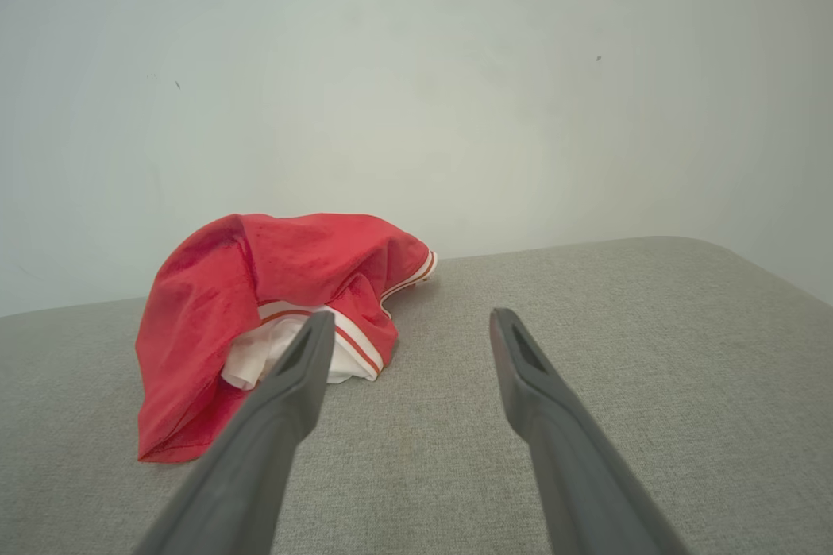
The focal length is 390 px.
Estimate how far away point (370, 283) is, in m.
0.30
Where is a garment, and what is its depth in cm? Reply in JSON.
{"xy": [234, 298], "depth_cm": 24.3}
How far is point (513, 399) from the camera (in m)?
0.09
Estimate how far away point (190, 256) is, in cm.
25.2
